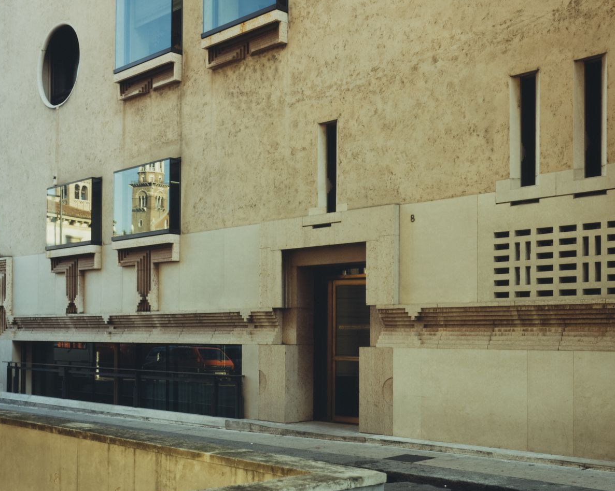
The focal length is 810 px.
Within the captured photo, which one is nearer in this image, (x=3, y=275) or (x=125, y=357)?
(x=125, y=357)

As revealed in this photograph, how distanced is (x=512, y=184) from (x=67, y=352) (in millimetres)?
12963

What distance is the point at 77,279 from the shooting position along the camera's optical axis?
749 inches

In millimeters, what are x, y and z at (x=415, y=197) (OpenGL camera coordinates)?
(1585, 707, -11878)

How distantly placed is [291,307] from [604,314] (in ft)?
19.4

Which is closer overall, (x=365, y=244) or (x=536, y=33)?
(x=536, y=33)

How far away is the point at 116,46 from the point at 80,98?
2055 millimetres

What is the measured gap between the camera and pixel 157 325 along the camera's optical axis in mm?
16790

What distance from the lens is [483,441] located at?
34.8 ft

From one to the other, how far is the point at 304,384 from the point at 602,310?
5988 millimetres

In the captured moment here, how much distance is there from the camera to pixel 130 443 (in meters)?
5.82

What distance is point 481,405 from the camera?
35.2 feet

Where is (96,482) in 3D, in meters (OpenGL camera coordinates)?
(-1.60, -1.80, -6.15)

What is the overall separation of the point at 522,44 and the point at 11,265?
1540cm

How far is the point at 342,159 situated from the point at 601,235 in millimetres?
4724

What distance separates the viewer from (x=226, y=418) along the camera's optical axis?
14.6 metres

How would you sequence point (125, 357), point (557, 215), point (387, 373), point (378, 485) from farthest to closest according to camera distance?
point (125, 357) > point (387, 373) > point (557, 215) > point (378, 485)

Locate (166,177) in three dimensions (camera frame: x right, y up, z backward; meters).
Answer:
(-2.85, 1.38, -16.37)

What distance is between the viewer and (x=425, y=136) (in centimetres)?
1174

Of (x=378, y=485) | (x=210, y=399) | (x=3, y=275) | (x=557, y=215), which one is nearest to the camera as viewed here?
(x=378, y=485)

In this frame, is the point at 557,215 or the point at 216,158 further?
the point at 216,158

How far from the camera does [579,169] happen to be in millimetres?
9936

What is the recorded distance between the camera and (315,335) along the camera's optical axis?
46.9ft
